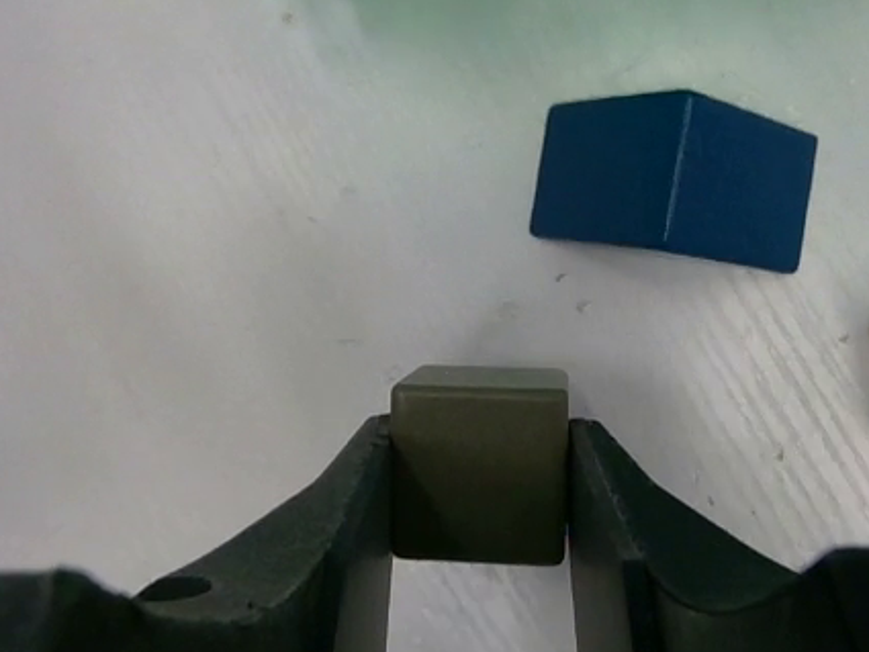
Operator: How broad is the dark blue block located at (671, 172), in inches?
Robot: 1.2
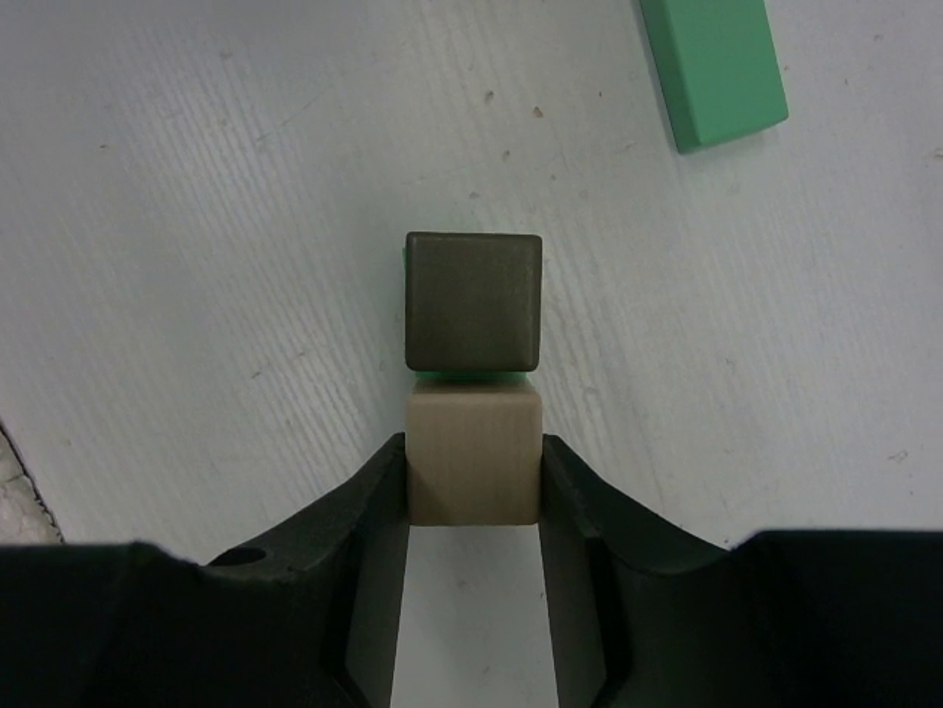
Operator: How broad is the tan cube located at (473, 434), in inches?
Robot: 1.2
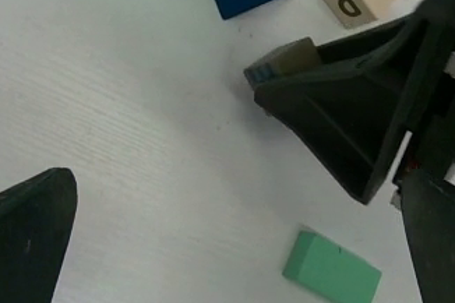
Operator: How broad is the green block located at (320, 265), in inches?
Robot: 1.1
